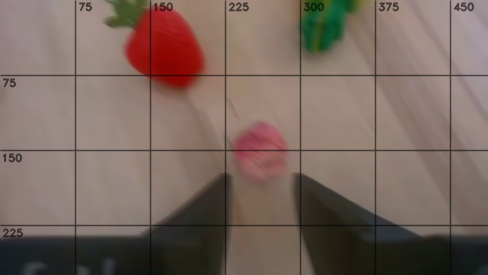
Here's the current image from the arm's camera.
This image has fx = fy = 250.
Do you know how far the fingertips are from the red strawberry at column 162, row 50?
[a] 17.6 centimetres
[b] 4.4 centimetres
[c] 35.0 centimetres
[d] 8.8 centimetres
d

